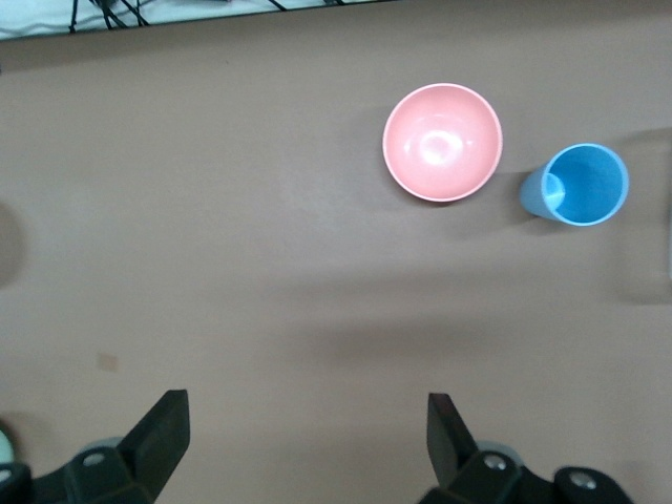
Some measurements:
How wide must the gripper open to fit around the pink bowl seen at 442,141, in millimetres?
roughly 137 millimetres

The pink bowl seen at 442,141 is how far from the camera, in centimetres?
Estimated at 50.6 centimetres.

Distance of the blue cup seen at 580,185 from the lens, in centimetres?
Depth: 47.1 centimetres.

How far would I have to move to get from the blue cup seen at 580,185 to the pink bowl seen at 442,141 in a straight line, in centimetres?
Around 16.8 centimetres, point to point.

